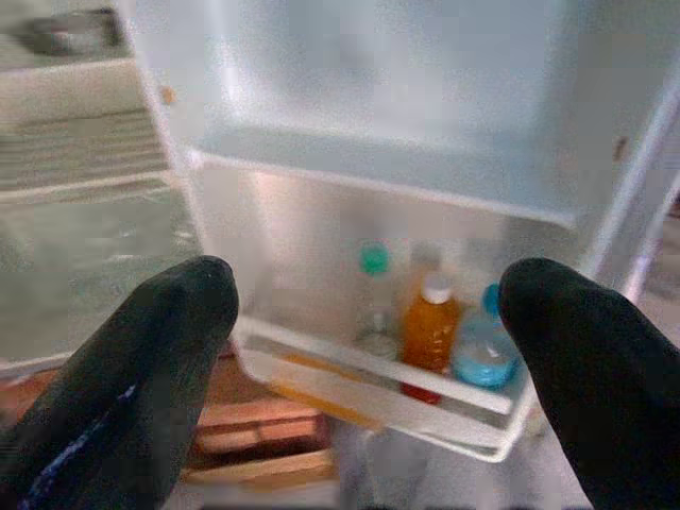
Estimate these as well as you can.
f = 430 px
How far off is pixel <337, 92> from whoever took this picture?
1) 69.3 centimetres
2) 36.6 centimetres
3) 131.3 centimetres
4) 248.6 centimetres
2
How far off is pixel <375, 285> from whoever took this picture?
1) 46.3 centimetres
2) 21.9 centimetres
1
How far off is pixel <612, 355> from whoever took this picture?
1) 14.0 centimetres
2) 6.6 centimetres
2
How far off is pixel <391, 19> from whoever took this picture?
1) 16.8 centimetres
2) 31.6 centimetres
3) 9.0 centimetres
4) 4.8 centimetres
2
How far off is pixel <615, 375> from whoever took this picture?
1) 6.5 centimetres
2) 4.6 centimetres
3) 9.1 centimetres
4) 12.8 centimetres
1
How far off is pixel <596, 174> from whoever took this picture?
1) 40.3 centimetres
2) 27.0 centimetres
2
